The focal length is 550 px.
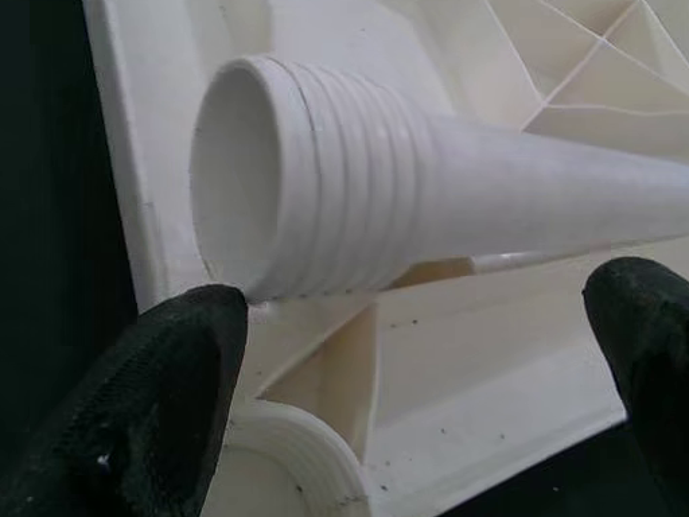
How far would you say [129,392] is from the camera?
0.215 feet

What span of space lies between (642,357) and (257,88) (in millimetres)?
71

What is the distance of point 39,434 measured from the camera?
0.209 ft

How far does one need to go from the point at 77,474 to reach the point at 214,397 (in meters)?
0.03

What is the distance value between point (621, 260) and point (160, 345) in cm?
7.7

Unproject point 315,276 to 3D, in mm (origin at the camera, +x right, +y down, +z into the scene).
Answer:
(-5, 3, 93)

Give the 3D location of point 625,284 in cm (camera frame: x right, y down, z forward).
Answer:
(4.6, 0.4, 8.7)

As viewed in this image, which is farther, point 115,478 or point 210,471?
point 210,471

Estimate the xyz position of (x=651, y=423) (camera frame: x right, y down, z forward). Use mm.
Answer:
(45, 24, 77)

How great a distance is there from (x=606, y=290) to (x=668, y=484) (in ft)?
0.10

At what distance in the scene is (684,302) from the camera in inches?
2.83

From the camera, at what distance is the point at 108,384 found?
0.216 feet

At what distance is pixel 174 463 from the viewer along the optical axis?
0.07 meters

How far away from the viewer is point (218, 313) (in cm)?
8.8

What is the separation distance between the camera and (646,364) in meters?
0.08

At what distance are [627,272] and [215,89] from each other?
0.245 feet

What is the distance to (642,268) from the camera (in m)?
0.09

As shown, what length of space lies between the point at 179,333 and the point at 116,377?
1.1cm

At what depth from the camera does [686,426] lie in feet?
0.22
